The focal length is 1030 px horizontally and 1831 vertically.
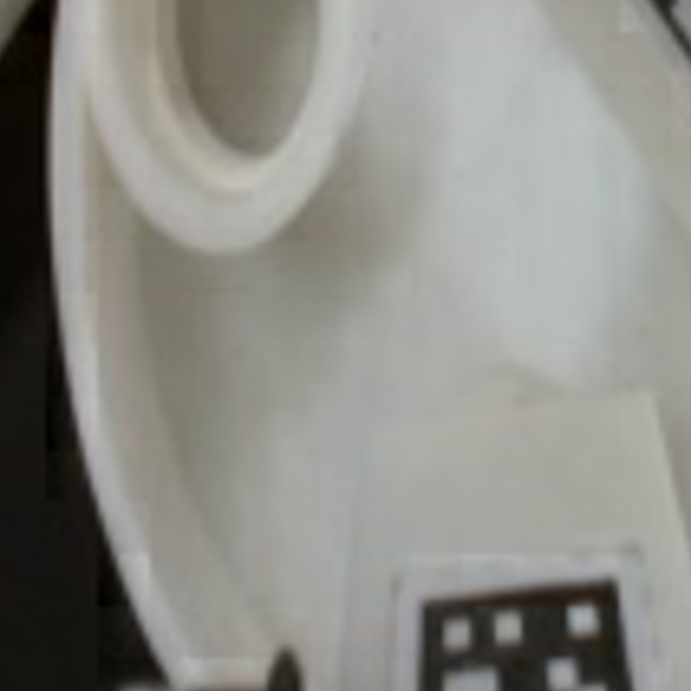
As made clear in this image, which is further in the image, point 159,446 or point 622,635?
point 159,446

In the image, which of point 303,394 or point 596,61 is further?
point 303,394

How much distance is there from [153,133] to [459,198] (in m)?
0.041

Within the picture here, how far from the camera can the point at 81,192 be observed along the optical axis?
12.6 cm

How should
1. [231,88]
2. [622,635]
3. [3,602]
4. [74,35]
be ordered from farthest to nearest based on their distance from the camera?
[3,602]
[231,88]
[74,35]
[622,635]

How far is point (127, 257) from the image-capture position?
136 millimetres

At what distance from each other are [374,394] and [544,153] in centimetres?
3.1

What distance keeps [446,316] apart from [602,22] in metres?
0.044

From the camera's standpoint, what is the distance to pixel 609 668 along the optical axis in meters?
0.098

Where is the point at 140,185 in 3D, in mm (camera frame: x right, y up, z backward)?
(-24, 11, -125)

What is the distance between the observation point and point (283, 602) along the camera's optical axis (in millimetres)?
150

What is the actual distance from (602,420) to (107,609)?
83mm

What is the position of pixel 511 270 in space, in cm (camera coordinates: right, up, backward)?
(2.3, 0.6, -14.3)

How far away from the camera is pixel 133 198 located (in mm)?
136

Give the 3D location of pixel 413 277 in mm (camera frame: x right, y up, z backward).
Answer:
(10, 5, -145)

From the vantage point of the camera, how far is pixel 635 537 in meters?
0.107

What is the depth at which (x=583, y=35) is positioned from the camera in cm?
11.3

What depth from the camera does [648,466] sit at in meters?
0.113

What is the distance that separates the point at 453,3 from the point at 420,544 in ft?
0.156

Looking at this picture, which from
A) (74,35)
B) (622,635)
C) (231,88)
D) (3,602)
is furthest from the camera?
(3,602)

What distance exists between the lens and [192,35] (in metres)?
0.145

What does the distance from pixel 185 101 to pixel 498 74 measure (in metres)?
0.043

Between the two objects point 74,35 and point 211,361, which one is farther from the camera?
point 211,361
